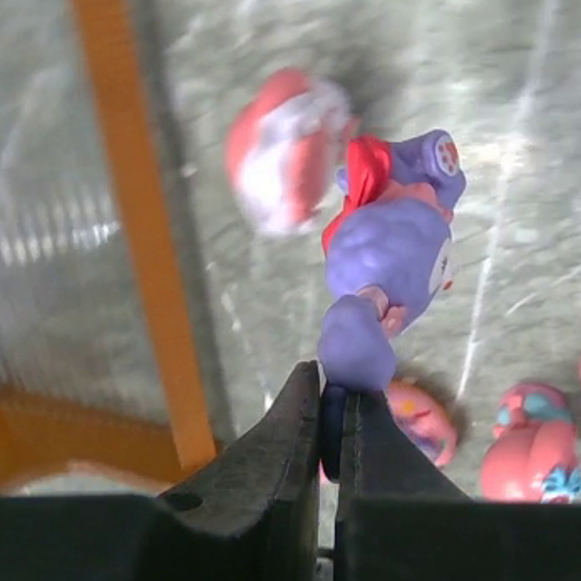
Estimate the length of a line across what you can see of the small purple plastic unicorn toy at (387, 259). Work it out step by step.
True span ≈ 3.1 cm
Edges: (324, 249), (450, 269)
Apparent span = √((450 - 324)² + (269 - 249)²) = 128 px
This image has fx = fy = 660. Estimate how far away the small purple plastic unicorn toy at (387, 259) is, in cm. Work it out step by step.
Depth = focal length · true span / apparent span = 660 · 3.1 / 128 = 16.0 cm
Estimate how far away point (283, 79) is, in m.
0.22
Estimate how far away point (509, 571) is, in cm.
3.1
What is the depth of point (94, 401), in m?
0.42
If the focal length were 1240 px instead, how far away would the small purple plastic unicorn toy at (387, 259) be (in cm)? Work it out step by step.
Depth = focal length · true span / apparent span = 1240 · 3.1 / 128 = 30.0 cm
